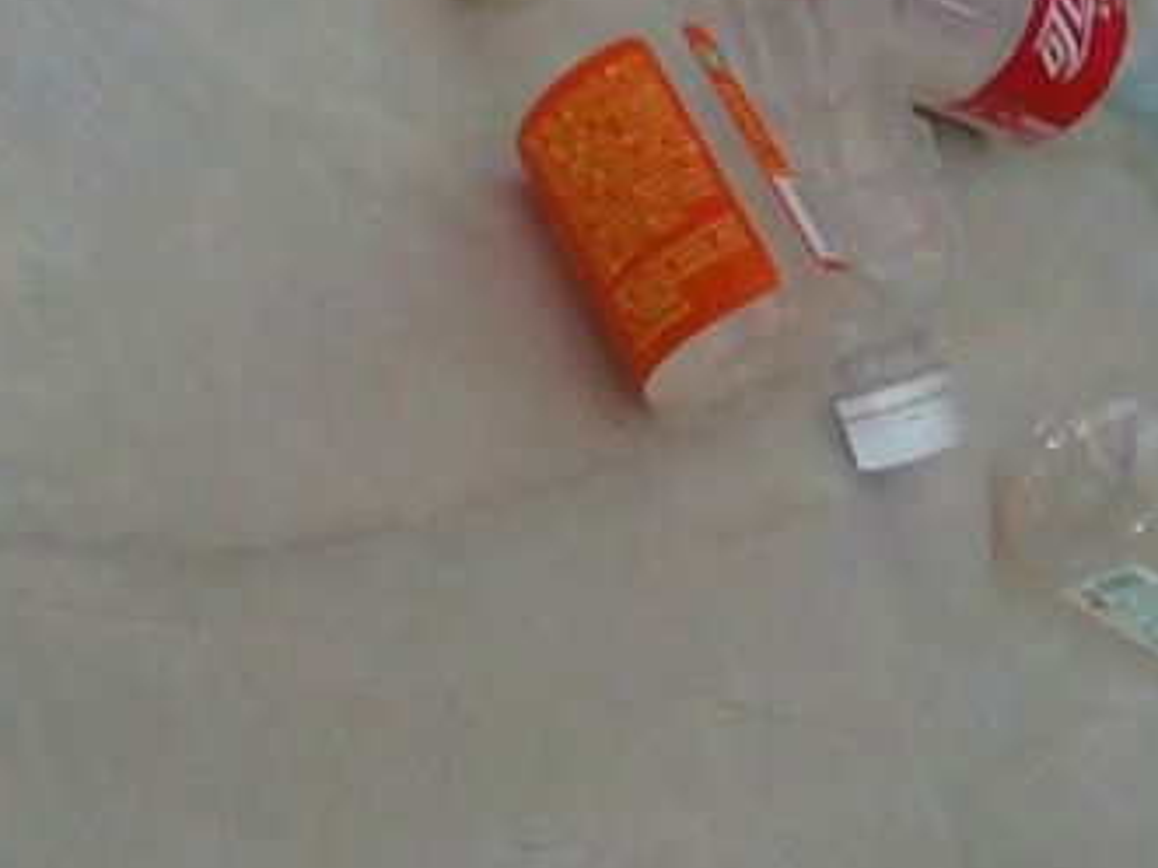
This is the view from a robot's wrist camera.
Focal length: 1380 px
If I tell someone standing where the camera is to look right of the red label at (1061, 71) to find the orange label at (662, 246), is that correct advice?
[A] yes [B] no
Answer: [B] no
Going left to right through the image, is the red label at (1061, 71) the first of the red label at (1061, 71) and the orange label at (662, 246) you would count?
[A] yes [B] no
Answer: [B] no
